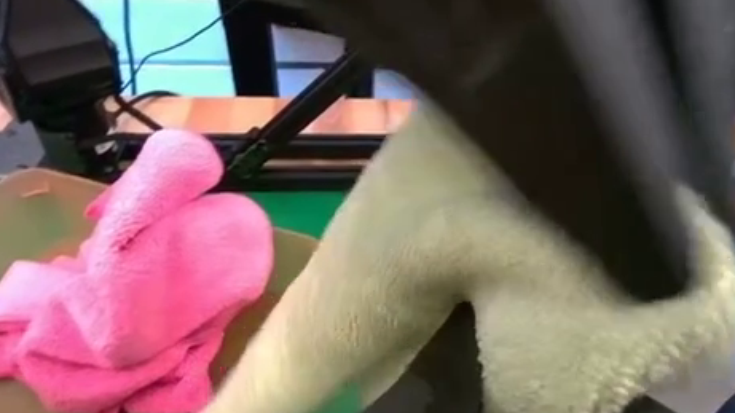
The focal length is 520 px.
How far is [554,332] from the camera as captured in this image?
0.07 meters

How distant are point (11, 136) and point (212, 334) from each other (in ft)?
1.08

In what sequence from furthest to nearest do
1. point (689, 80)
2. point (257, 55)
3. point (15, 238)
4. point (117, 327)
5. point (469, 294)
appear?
point (257, 55)
point (15, 238)
point (117, 327)
point (469, 294)
point (689, 80)

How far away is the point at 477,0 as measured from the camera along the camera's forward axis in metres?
0.07

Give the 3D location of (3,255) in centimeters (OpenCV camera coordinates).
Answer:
(-26.5, 3.7, 40.9)

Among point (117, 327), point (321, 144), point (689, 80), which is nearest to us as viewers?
point (689, 80)

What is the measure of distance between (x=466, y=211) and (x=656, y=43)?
0.04m

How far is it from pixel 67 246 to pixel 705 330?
46.9 centimetres

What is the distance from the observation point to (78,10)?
0.43 meters

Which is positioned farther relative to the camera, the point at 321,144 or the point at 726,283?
the point at 321,144

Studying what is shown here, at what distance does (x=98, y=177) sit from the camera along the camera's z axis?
496mm

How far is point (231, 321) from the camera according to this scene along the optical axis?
39.2 centimetres

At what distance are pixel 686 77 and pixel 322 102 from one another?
1.360 feet

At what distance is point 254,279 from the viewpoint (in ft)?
1.18

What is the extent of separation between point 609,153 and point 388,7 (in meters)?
0.04

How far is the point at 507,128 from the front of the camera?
7.3 centimetres

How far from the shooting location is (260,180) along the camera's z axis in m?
0.51

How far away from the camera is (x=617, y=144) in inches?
2.44

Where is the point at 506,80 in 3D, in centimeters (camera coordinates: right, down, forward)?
(1.9, -1.7, 7.1)

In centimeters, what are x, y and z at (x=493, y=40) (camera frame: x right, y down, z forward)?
(1.8, -2.3, 7.1)

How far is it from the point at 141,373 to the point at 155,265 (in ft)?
0.24

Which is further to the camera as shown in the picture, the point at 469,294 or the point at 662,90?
the point at 469,294

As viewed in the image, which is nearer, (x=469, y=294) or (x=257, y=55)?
(x=469, y=294)
